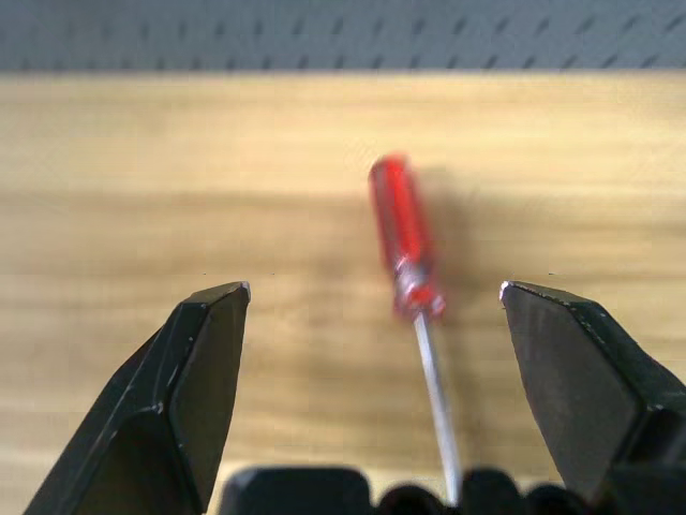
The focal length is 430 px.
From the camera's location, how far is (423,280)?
0.543 ft

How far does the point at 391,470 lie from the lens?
146mm

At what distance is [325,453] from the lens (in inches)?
5.94

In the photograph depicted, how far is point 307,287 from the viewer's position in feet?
0.605

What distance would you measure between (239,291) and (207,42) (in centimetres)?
21.9

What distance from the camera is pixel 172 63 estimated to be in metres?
0.269

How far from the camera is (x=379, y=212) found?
18.7cm

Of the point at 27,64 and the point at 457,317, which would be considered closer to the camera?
the point at 457,317

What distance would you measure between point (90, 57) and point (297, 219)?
0.194m

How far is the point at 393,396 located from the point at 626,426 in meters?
0.102

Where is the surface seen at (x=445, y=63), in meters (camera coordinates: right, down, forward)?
(0.061, -0.117, 0.251)

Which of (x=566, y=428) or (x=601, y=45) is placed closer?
(x=566, y=428)

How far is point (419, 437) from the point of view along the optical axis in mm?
151

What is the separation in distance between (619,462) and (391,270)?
0.383 ft

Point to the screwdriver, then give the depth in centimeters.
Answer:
[404, 239], 17.3 centimeters

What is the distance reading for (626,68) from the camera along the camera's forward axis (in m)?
0.243

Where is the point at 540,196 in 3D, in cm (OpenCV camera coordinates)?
(9.4, -3.0, 20.0)

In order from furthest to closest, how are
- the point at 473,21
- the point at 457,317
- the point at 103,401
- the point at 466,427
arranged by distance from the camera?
the point at 473,21, the point at 457,317, the point at 466,427, the point at 103,401
